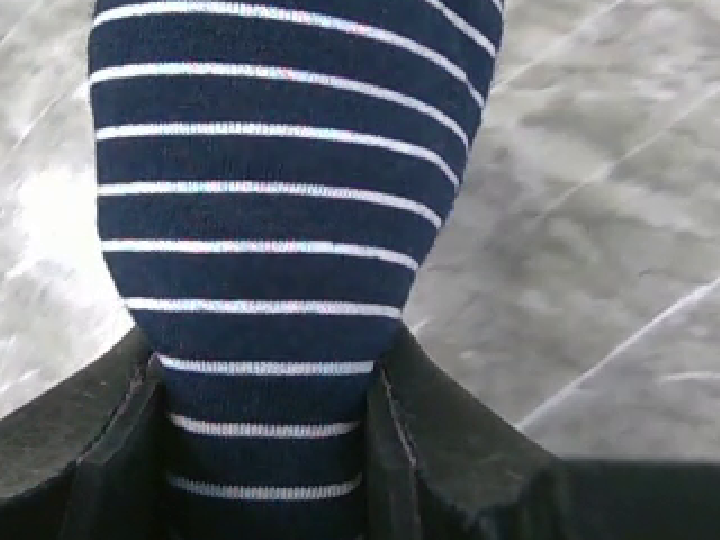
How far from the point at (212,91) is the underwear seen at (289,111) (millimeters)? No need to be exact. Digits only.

9

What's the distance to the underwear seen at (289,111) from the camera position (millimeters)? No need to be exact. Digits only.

96

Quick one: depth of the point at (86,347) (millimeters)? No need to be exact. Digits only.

260

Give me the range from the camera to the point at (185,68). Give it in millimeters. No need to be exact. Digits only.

95

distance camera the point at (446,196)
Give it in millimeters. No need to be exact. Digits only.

113

